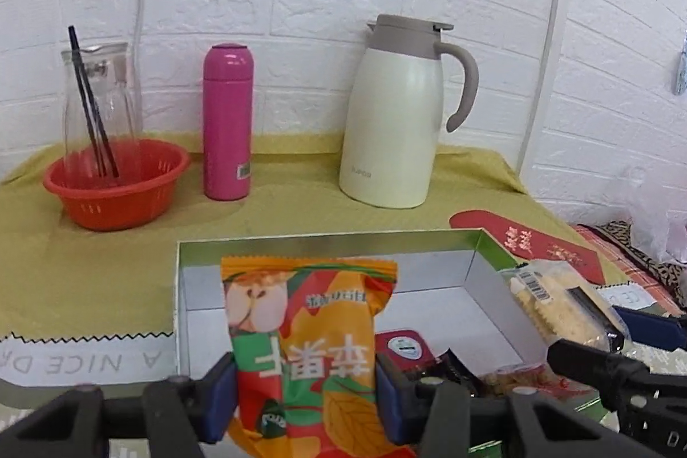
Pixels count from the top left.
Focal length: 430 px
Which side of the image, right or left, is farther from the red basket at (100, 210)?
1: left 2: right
2
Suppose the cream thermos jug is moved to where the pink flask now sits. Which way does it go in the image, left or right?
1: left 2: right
1
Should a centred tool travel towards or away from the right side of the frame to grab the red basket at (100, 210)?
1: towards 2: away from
2
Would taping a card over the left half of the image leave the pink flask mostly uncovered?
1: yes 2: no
2
